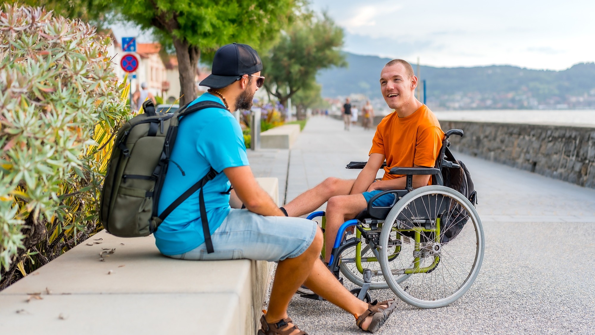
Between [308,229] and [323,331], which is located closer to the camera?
[308,229]

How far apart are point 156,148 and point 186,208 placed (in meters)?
0.31

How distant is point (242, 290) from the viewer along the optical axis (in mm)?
2291

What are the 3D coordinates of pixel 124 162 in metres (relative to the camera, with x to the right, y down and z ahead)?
(-0.77, -0.02, 2.44)

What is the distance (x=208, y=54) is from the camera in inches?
633

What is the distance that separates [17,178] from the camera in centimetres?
191

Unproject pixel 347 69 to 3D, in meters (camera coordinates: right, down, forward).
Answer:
(3.93, -7.70, 43.34)

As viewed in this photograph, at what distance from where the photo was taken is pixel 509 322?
324cm

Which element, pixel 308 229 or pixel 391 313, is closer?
pixel 308 229

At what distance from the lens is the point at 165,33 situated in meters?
13.4

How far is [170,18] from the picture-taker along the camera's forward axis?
476 inches

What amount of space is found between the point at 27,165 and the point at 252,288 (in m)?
1.20

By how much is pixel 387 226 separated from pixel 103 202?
1542 millimetres

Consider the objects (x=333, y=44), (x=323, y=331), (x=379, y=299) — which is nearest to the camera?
(x=323, y=331)

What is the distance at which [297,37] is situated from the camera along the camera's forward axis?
145 ft

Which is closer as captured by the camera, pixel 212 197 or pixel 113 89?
pixel 212 197

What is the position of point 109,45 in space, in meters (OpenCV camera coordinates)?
(-1.17, -0.76, 3.41)

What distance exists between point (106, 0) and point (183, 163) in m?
10.3

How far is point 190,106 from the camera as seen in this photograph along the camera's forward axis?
102 inches

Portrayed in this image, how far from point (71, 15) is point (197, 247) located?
39.8 feet

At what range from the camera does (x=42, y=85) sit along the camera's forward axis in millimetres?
2252

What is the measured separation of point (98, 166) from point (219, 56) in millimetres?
1298

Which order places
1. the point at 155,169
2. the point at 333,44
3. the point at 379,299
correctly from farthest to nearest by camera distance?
the point at 333,44 → the point at 379,299 → the point at 155,169
